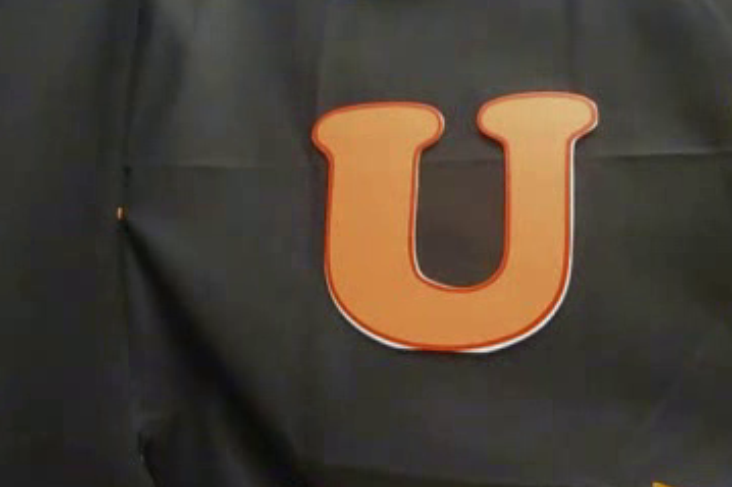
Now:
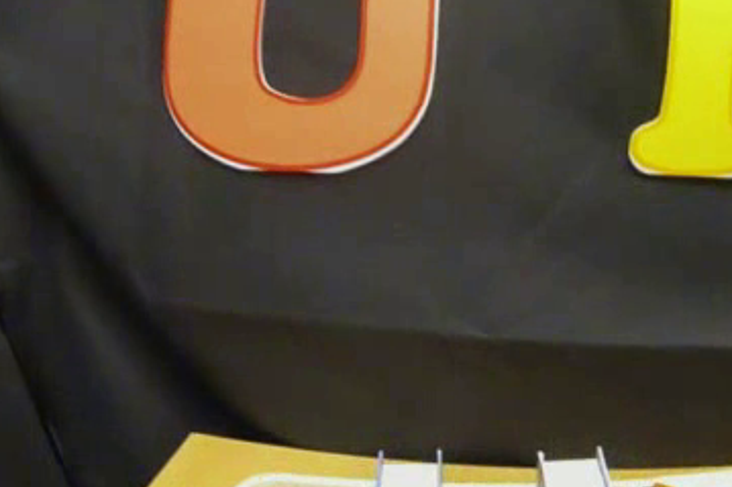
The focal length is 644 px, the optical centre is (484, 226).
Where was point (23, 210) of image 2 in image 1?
[180, 366]
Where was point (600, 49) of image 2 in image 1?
[715, 233]
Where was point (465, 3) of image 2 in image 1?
[596, 199]
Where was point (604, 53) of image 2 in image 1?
[718, 237]
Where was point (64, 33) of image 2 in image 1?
[227, 210]
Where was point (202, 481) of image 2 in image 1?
out of view
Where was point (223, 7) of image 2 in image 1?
[379, 201]
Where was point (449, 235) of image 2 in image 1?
[587, 403]
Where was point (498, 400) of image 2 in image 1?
out of view
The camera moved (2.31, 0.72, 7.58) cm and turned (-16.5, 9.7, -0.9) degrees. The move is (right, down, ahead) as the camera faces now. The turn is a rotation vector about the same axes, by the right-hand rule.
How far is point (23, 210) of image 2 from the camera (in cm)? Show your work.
Same point in image 1: (180, 366)
Lens distortion: too large to triangulate
Depth ~ 58.9 cm
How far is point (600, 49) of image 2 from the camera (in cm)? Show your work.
Same point in image 1: (715, 233)
Lens distortion: too large to triangulate
Depth ~ 51.7 cm
